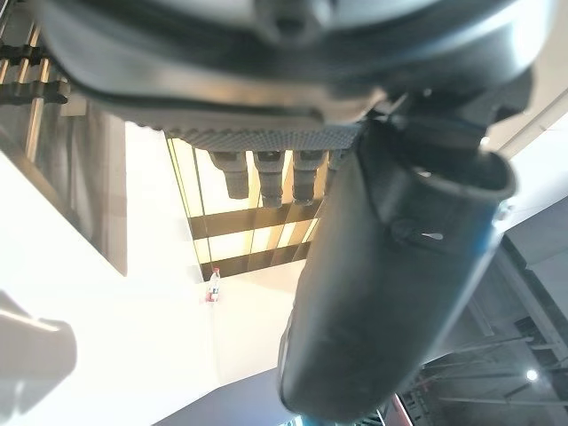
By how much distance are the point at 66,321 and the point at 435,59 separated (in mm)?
185

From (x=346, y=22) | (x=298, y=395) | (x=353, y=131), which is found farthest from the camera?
(x=298, y=395)

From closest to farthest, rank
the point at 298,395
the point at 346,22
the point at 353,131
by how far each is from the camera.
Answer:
the point at 346,22 < the point at 353,131 < the point at 298,395

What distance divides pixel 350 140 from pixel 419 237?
3.3 centimetres

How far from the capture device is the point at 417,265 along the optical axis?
0.190 ft

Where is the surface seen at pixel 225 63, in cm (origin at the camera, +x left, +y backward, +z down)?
(1.2, -4.6, -2.8)

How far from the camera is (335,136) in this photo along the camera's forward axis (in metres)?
0.071

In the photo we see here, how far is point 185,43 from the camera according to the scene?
4.4 centimetres

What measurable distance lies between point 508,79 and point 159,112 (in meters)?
0.069

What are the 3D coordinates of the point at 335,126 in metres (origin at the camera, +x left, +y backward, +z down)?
(-0.009, -0.063, -0.023)

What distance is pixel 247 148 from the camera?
0.263 feet

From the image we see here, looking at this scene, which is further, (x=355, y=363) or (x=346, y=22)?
(x=355, y=363)

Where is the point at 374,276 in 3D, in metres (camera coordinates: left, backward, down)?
(-0.018, -0.061, 0.012)

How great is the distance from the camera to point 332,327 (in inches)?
2.90

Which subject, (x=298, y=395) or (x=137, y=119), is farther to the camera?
(x=298, y=395)

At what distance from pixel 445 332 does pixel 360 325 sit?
0.82 inches

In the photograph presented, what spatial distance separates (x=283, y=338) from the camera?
10.3 cm

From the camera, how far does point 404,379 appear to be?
79 mm

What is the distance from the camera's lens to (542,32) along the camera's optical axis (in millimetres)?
45

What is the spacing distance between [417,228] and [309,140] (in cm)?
3.6

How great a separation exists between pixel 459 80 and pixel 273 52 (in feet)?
0.110

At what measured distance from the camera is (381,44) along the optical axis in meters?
0.044

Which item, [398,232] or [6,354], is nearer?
[398,232]
